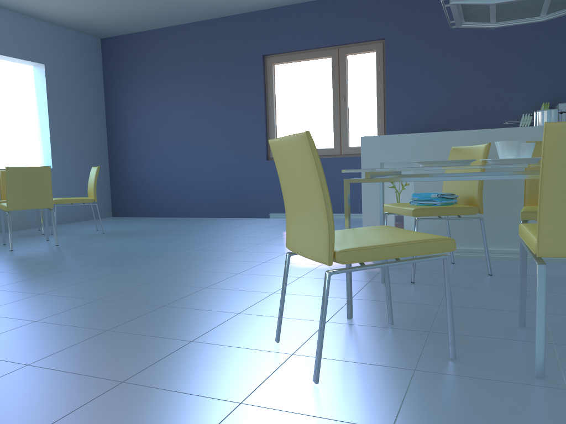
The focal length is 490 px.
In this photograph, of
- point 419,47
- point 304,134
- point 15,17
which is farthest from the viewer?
point 15,17

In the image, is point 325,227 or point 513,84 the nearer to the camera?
point 325,227

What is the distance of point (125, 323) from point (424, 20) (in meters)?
4.52

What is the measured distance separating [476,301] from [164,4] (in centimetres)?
487

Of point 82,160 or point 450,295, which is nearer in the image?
point 450,295

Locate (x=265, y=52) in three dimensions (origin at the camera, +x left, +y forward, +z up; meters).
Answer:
(0.21, 5.87, 1.92)

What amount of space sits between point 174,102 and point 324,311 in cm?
559

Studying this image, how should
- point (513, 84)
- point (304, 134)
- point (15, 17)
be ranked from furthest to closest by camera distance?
point (15, 17)
point (513, 84)
point (304, 134)

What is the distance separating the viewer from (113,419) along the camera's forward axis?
3.97 feet

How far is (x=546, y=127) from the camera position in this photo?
128cm

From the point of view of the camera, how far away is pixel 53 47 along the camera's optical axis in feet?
20.0

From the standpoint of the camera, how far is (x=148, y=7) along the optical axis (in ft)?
18.4

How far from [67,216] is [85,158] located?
0.83 m

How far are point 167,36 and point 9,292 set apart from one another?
468 centimetres

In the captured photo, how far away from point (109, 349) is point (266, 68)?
4.82 meters

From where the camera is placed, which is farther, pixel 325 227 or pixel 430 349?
pixel 430 349

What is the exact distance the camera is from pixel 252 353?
5.30 ft

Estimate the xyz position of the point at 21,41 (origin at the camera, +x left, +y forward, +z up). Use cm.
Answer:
(304, 569, 198)

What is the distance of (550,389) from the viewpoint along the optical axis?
50.6 inches

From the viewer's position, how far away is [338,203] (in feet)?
18.6

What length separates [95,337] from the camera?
182 cm

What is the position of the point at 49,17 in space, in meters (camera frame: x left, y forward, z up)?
(2.78, 5.84, 2.32)

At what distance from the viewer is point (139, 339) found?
1.79 m
